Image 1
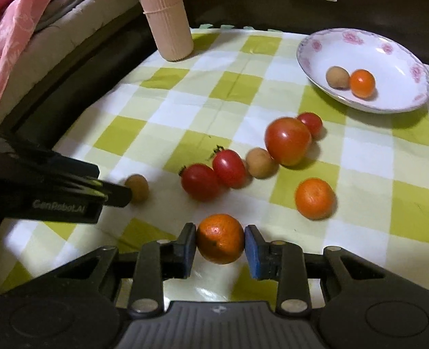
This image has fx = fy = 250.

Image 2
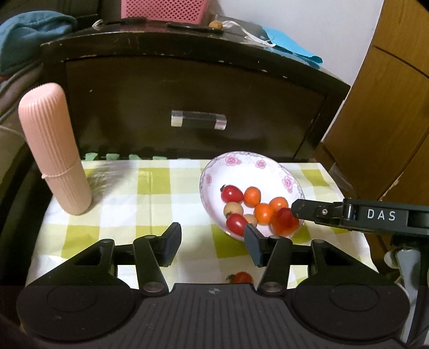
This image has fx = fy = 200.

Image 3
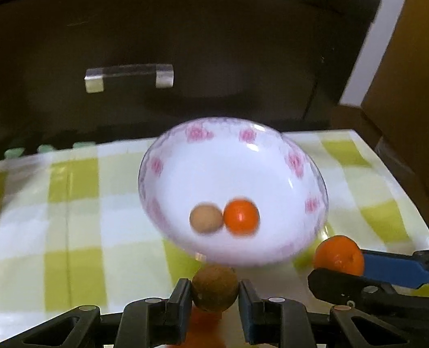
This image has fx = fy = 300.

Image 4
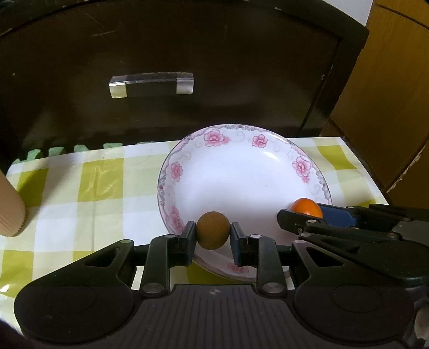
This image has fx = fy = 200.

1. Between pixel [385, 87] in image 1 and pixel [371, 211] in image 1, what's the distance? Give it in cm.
Around 17.6 centimeters.
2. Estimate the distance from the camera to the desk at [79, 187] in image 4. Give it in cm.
Around 19.8 centimeters.
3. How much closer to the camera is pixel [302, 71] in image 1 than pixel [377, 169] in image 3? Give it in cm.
5.7 centimeters.
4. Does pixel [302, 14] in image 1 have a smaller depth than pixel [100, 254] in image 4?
No.
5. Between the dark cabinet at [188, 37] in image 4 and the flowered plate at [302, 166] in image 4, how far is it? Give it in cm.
Around 19.5 centimeters.
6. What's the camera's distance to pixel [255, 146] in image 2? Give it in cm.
Around 38.5 centimeters.
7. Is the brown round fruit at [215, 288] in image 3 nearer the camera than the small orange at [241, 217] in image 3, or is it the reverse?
The brown round fruit.
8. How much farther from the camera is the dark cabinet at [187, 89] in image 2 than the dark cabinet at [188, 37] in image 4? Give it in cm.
10.9 centimeters.
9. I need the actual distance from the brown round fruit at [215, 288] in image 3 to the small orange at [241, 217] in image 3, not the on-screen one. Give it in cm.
Around 12.7 centimeters.
